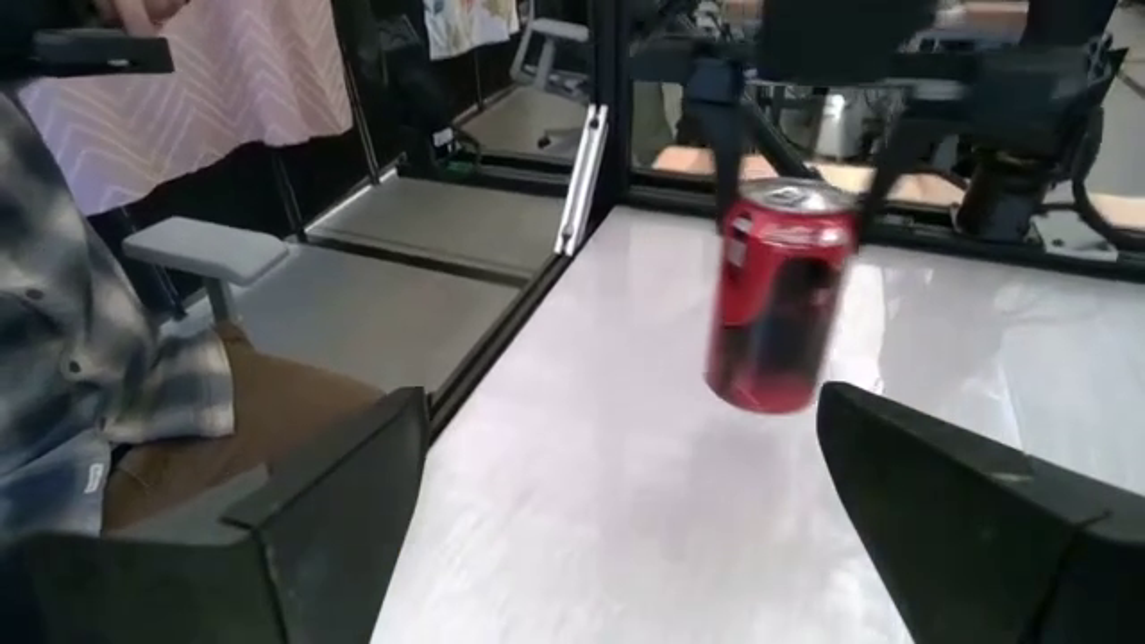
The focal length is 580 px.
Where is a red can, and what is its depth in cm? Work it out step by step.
Location: (775, 294)
Endpoints: (718, 285), (839, 298)
Span in the image = √((839 - 718)² + (298 - 285)²) = 122 px
Real span ≈ 6.0 cm
Depth = focal length · real span / span in the image = 580 · 6.0 / 122 = 28.5 cm
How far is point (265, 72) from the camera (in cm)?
182.2
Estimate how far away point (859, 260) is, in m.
0.523
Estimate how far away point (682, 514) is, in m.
0.323
